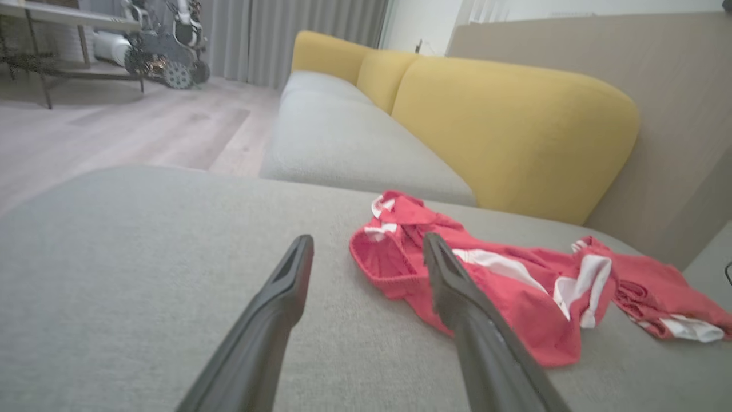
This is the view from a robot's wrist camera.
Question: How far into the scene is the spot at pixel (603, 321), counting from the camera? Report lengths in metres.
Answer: 0.315 m

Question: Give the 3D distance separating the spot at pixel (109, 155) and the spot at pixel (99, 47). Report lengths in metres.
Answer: 2.273 m

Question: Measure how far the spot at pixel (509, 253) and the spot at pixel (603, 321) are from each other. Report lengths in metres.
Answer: 0.145 m

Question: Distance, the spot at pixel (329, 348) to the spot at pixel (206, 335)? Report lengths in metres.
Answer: 0.089 m

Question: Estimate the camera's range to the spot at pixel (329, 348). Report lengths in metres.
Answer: 0.212 m

